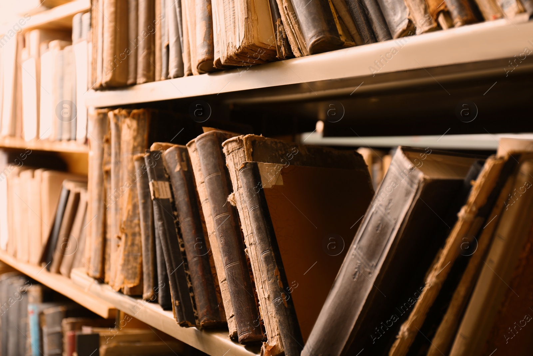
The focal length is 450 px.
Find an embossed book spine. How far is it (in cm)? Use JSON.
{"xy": [193, 236], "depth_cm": 53.5}
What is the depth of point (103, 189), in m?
0.694
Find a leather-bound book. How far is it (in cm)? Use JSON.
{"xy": [229, 236], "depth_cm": 48.8}
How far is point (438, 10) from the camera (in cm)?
35.3
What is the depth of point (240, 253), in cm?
48.7
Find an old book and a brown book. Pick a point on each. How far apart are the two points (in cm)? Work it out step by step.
Old book: at (251, 236), depth ≈ 45.6 cm
Brown book: at (296, 228), depth ≈ 47.3 cm
Difference in the image plane ≈ 4.8 cm
Depth difference = 47.3 − 45.6 = 1.7 cm
Distance = √(difference in the image plane² + depth difference²) = √(4.8² + 1.7²) = 5.1 cm
